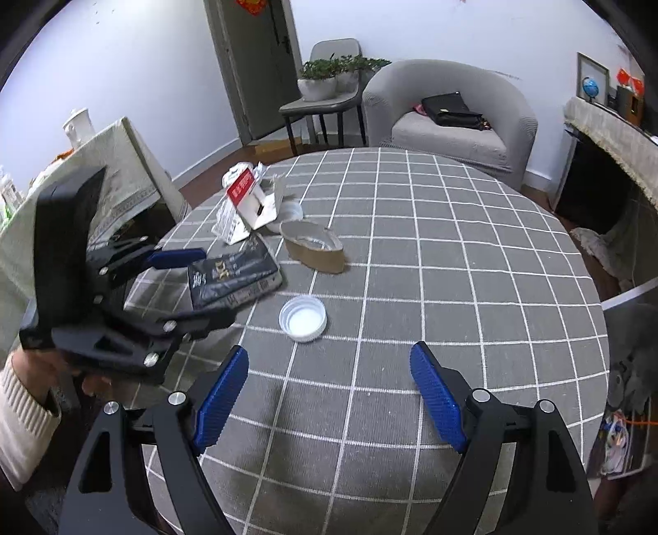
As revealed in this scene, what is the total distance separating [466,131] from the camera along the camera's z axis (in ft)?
2.670

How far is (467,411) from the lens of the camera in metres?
0.068

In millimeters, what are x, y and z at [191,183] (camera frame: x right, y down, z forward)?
(-1139, -782, 1773)

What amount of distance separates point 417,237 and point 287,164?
239 millimetres

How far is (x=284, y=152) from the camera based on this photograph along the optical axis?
5.392 ft

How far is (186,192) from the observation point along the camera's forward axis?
167.7 centimetres

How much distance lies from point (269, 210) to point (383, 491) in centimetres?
24.0

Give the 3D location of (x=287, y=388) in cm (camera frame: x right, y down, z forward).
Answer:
(-2.5, 6.7, 14.2)

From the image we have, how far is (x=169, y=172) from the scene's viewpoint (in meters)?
1.628

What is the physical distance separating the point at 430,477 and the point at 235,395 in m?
0.109

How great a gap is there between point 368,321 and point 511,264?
0.449 ft

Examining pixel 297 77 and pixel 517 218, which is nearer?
pixel 517 218

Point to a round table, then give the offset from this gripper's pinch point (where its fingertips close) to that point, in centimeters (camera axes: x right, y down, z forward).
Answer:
[452, 247], offset (10.5, -6.2, 6.8)

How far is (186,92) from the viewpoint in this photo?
140.6 centimetres

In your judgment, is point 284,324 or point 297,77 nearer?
point 284,324

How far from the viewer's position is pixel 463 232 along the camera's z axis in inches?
8.16

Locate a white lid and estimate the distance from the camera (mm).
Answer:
(303, 318), 171 mm

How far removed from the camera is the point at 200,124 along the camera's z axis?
168.3cm

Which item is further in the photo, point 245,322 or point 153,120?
point 153,120
